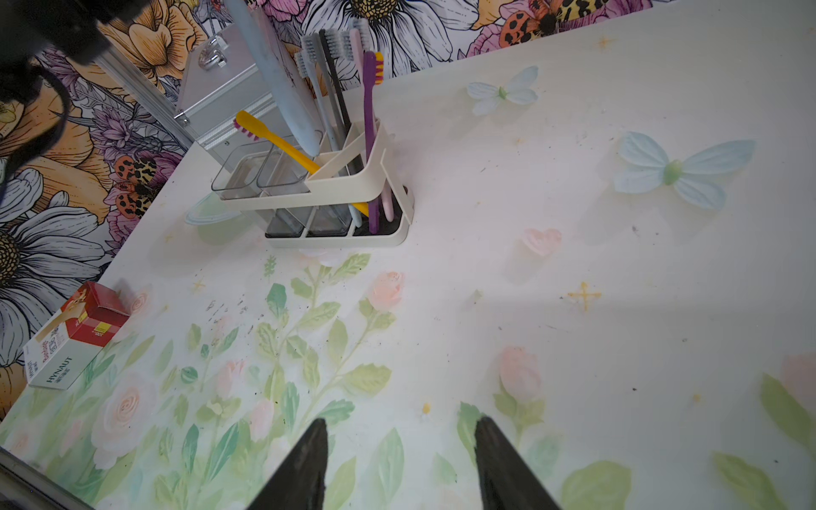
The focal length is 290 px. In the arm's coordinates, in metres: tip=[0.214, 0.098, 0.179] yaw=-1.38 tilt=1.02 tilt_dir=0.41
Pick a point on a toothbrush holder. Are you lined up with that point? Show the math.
Toothbrush holder: pixel (344, 191)
Going straight down, the gripper lands at: (472, 438)
Gap right in the image ≈ -0.096 m
Gap up in the image ≈ 0.206 m
Image right, in the arm's axes = (cos(yaw), sin(yaw)) = (cos(-1.38), sin(-1.38)) = (0.190, -0.982)
Image up, in the arm's axes = (-sin(yaw), cos(yaw)) = (0.982, 0.190)
Move = gap right × image right + gap up × image up = -0.096 × (0.190, -0.982) + 0.206 × (0.982, 0.190) = (0.184, 0.133) m
Goal = tip + move = (0.214, 0.098) + (0.184, 0.133) = (0.398, 0.231) m
Length of the move = √(0.184² + 0.133²) = 0.227 m
Lined up (within 0.02 m)? 0.227 ≥ 0.02, so no
